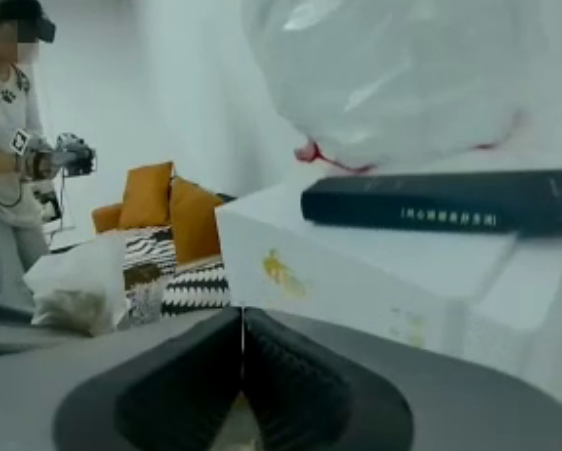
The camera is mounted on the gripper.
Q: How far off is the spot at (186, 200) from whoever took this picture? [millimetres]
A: 1156 millimetres.
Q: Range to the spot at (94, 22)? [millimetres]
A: 2048 millimetres.
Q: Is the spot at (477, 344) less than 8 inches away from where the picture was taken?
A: Yes.
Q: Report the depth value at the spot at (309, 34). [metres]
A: 0.170 metres.
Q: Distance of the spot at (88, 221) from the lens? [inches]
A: 100.7 inches.
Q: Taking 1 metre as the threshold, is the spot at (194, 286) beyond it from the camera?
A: No.
